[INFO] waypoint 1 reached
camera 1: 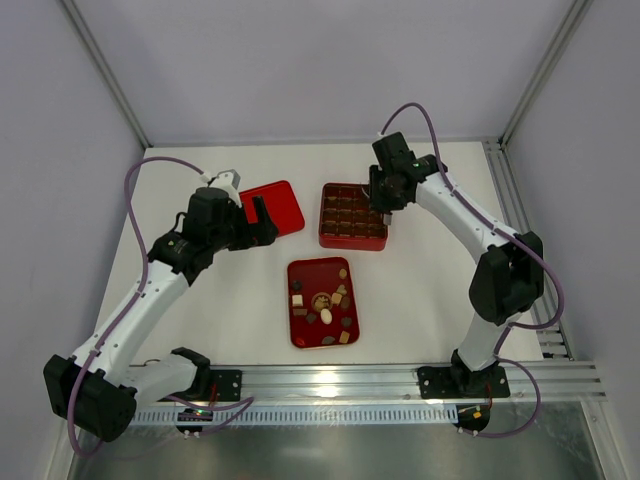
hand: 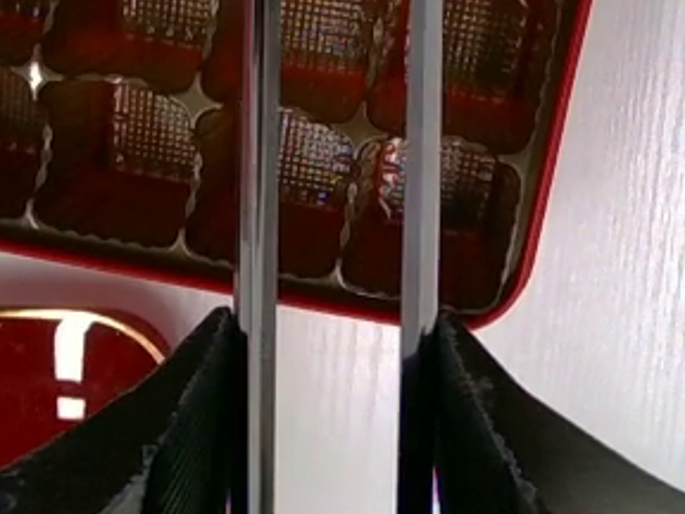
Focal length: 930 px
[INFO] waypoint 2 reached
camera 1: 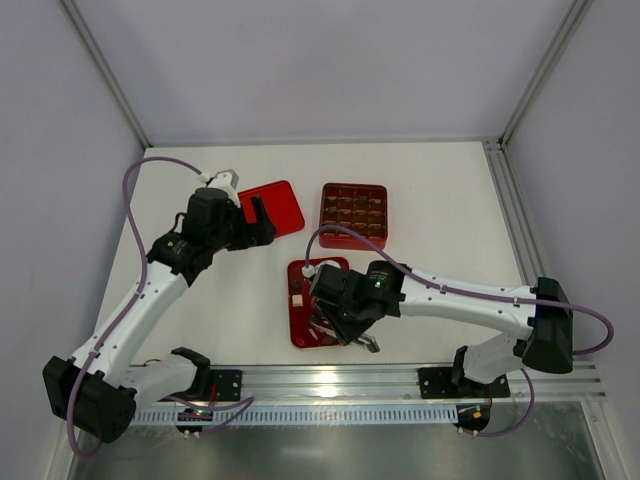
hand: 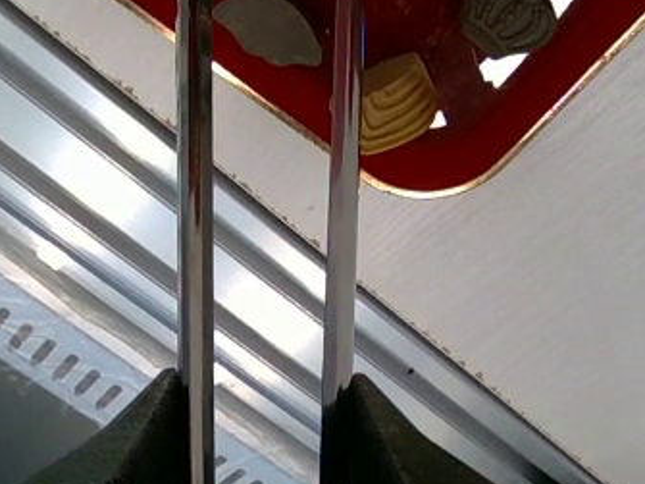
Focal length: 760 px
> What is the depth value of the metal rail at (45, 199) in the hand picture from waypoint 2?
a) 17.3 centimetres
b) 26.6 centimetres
b
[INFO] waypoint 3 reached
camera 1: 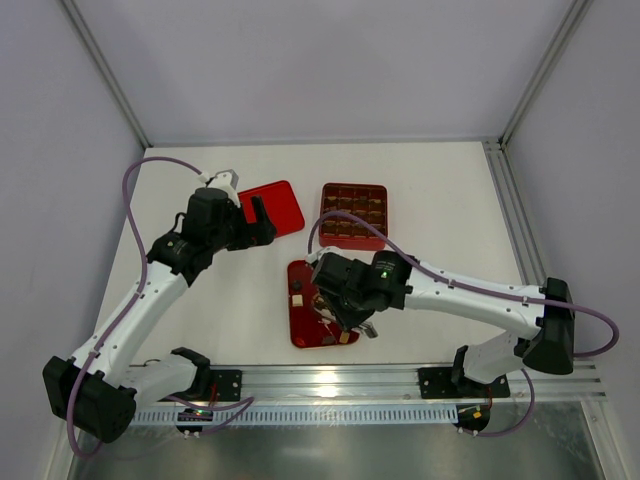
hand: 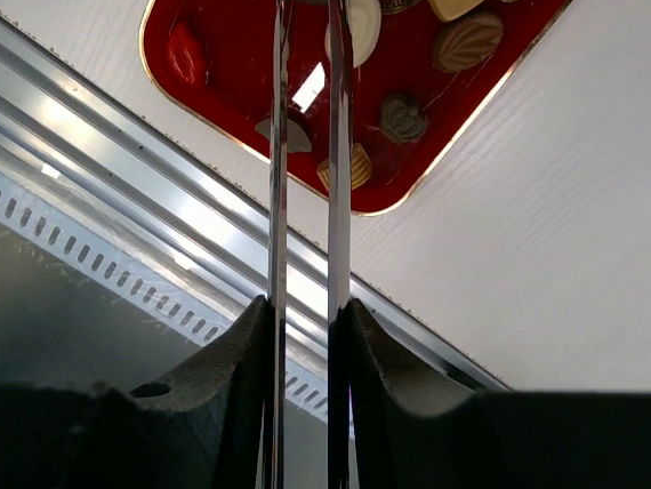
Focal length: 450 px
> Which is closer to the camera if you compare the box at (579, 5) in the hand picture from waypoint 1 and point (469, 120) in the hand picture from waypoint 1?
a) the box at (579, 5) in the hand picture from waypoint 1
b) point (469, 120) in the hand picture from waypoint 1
a
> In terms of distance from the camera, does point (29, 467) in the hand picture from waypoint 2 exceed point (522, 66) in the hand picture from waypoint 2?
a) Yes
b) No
a
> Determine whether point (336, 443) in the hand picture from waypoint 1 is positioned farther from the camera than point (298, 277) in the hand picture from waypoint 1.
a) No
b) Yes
b
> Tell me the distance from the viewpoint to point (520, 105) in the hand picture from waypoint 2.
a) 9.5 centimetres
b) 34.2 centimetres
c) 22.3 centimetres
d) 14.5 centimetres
c
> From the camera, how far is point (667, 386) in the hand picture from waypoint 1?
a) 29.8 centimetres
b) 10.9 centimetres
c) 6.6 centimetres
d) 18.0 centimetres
a
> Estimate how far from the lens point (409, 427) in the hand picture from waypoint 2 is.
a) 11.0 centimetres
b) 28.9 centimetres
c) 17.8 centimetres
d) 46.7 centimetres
a
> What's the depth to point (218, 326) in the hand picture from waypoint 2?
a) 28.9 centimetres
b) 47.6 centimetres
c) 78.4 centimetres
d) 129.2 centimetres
a
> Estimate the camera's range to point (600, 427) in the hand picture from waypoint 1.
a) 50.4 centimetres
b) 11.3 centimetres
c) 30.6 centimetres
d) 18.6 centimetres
c
